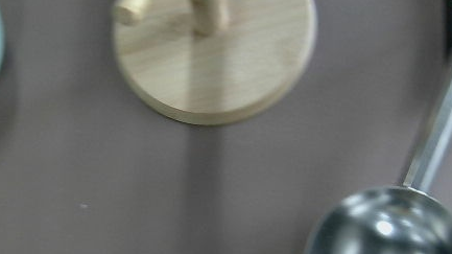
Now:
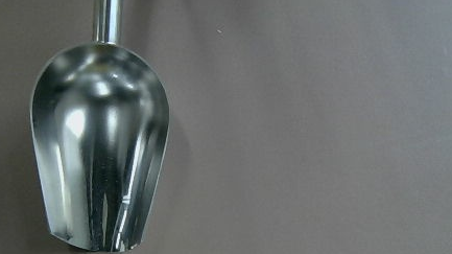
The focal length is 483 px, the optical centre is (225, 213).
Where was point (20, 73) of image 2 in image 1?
[283, 181]
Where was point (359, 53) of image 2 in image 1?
out of view
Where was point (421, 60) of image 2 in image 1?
out of view
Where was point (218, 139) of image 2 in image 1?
out of view
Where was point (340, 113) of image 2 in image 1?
out of view
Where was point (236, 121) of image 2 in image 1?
out of view
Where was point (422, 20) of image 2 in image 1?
out of view
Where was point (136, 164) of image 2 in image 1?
out of view
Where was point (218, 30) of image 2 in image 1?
out of view
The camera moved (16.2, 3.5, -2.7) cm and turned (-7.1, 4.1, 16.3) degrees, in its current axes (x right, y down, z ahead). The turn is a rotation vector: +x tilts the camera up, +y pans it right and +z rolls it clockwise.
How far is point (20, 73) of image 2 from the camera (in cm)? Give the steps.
Same point in image 1: (283, 181)
Lens distortion: small
With the camera's turn undone = (283, 181) rotated by (7.1, -4.1, -16.3) degrees = (229, 111)
Shift in x = 229 - 20 = 209 px
Pixels from centre = 229 - 225 = 4 px
Depth = (focal length × move right - pixels from centre × move ahead) / shift = (483 × 16.2 - 4 × (-2.7)) / 209 = (7824.6 - (-10.8)) / 209 = 7835.4 / 209 = 37.5 cm
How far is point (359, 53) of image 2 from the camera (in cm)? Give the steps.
Same point in image 1: out of view, so can't triangulate
Depth by eye ≈ 36.4 cm
